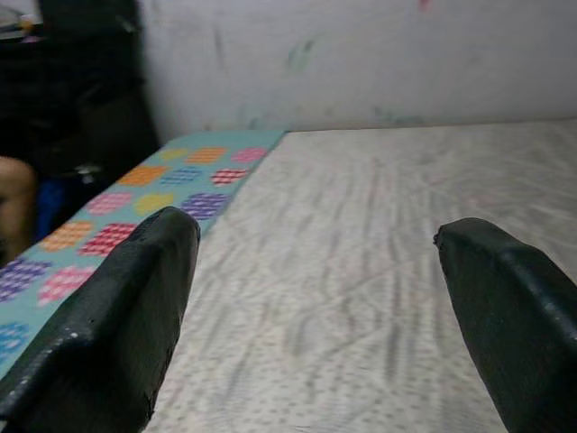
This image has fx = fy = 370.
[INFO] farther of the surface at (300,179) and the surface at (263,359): the surface at (300,179)
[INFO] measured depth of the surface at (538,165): 37 inches
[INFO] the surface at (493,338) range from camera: 3 inches
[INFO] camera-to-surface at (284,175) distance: 43 inches
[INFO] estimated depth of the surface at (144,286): 3 inches
